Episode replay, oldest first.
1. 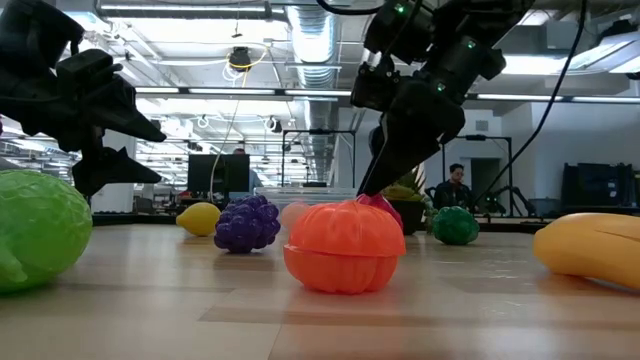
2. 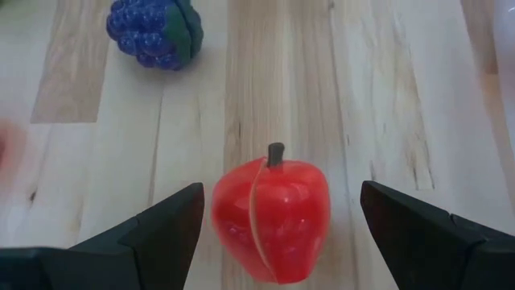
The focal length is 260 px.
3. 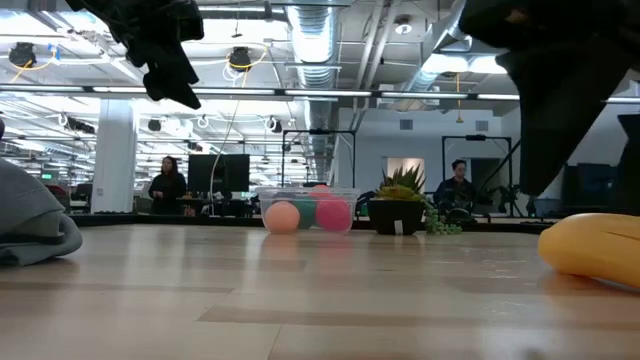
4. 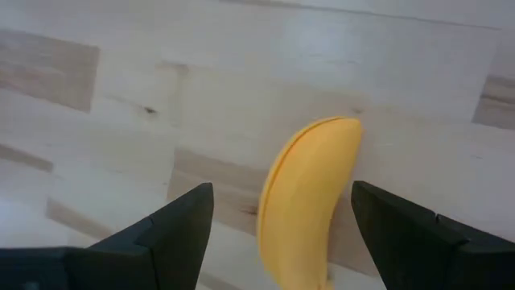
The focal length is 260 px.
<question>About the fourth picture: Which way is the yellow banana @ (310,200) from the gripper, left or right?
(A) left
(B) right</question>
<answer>(B)</answer>
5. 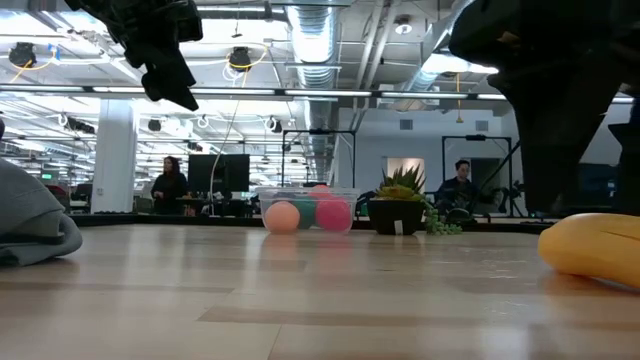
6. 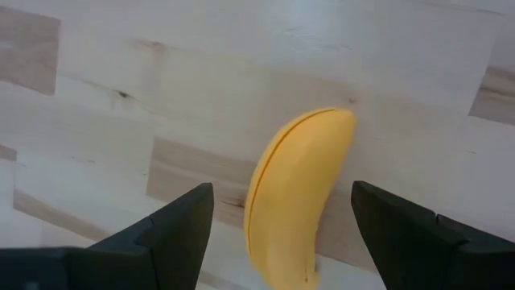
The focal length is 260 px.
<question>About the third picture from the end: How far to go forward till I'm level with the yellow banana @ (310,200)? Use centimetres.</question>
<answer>0.7 centimeters</answer>
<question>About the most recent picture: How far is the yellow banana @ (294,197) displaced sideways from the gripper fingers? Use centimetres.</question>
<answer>right 0.5 centimeters</answer>
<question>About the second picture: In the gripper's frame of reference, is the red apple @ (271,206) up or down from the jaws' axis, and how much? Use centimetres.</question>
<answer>down 0.6 centimeters</answer>
